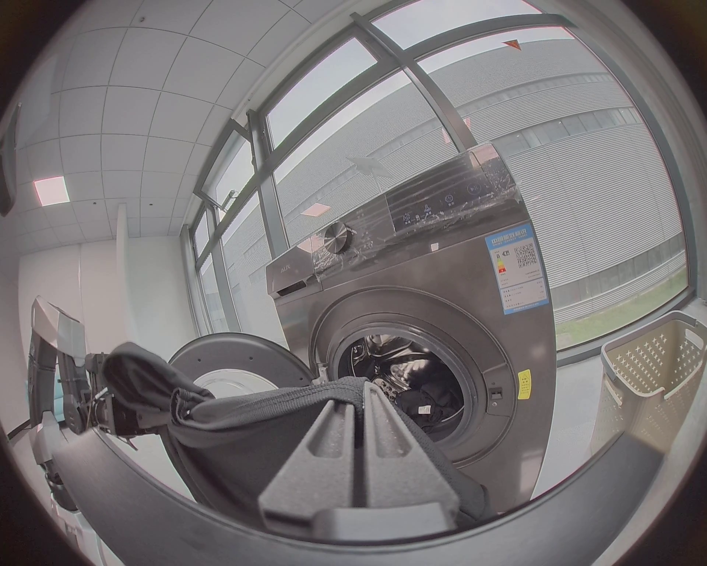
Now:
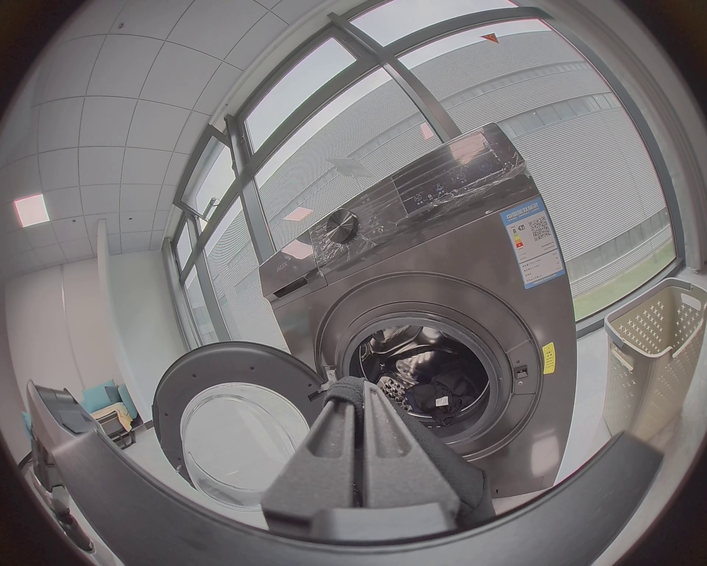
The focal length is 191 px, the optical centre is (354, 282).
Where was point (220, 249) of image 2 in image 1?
[237, 239]
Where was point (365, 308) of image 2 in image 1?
[355, 315]
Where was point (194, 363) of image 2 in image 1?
[200, 349]
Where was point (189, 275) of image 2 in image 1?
[205, 262]
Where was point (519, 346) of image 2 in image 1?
[494, 369]
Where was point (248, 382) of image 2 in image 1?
[246, 370]
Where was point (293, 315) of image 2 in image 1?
[292, 314]
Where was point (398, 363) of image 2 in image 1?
[392, 367]
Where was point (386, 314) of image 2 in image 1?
[373, 322]
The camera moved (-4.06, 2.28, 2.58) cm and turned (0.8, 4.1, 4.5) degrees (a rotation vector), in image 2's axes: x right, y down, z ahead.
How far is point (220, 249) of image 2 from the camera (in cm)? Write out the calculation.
Same point in image 1: (237, 239)
Lens distortion: too large to triangulate
Estimated depth ≈ 201.4 cm
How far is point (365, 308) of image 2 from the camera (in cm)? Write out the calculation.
Same point in image 1: (355, 315)
Lens distortion: small
With the camera's turn undone = (355, 315) rotated by (-0.8, -4.1, -4.5) degrees = (344, 318)
Shift in x = 344 - 365 = -21 px
Pixels from centre = 344 - 354 = -10 px
Depth = (focal length × move right - pixels from centre × move ahead) / shift = (191 × (-4.06) - (-10) × 2.58) / (-21) = (-775.46 - (-25.8)) / (-21) = -749.66 / (-21) = 35.7 cm
